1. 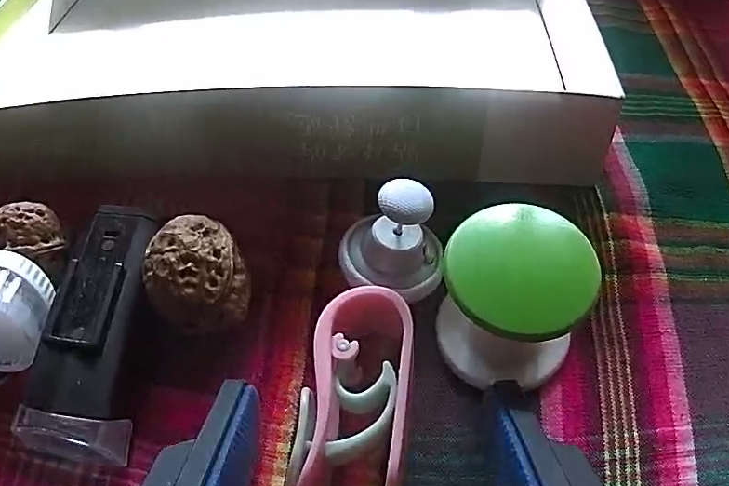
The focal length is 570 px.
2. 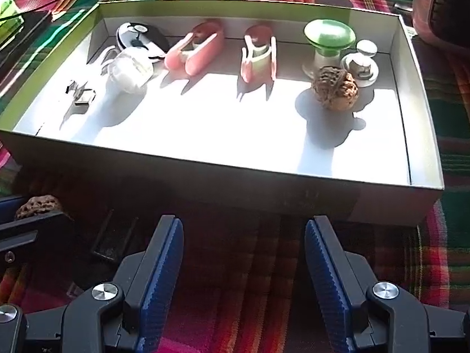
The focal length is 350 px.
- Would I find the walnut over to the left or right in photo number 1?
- left
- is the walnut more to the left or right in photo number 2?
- right
